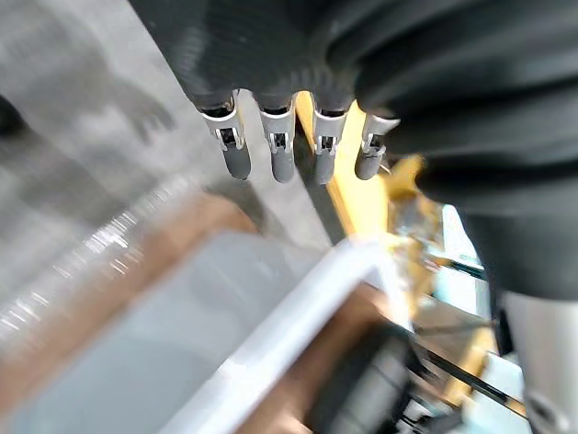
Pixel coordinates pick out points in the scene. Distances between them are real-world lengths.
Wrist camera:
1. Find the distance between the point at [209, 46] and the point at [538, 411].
About 19.6 cm.
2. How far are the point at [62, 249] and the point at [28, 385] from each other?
About 22.0 cm.
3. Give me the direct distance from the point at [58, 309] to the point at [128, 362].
About 24.3 cm.
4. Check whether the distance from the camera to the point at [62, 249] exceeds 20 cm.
Yep.
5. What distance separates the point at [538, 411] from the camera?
About 12.1 cm.
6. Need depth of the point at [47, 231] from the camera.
About 47.8 cm.
